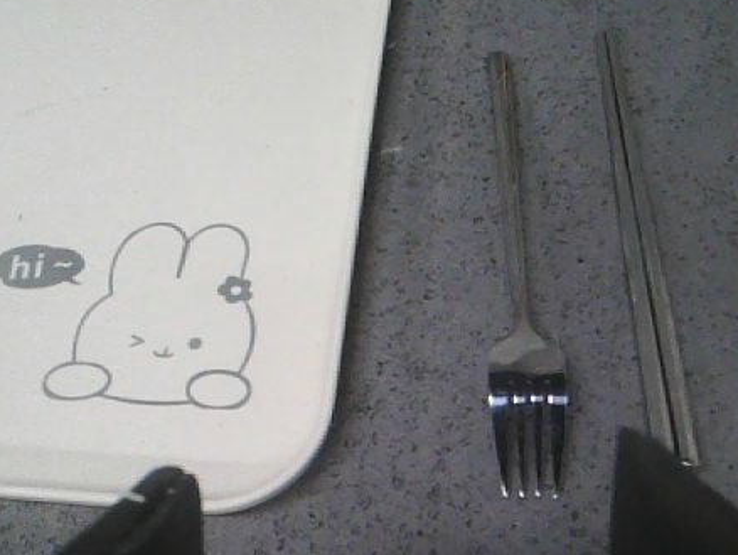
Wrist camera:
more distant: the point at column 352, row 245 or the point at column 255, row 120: the point at column 255, row 120
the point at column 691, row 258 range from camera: 284 millimetres
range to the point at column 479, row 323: 278 millimetres
